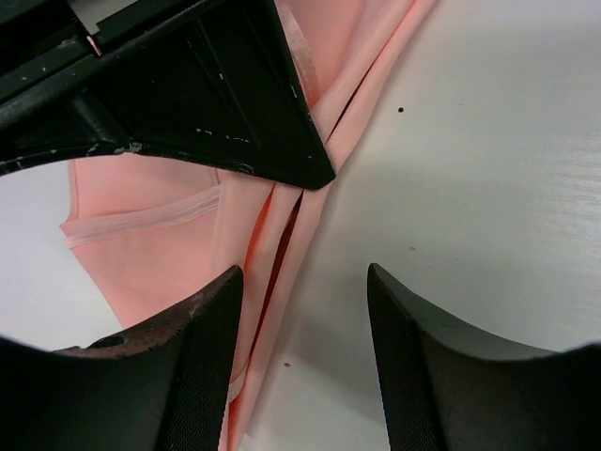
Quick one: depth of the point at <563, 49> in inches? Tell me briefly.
Roughly 5 inches from the viewpoint.

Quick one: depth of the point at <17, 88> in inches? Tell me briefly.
Roughly 3 inches from the viewpoint.

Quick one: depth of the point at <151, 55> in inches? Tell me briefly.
Roughly 4 inches from the viewpoint.

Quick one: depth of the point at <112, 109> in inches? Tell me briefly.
Roughly 4 inches from the viewpoint.

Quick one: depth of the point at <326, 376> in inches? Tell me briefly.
Roughly 7 inches from the viewpoint.

